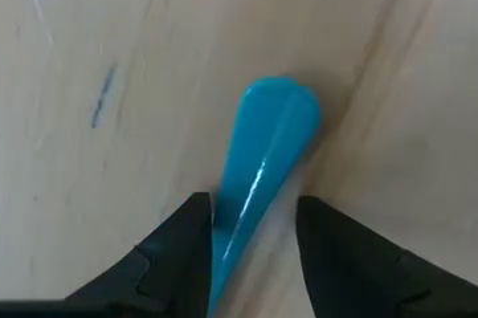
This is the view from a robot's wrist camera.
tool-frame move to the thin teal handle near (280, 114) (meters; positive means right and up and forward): [+0.004, +0.028, -0.005]
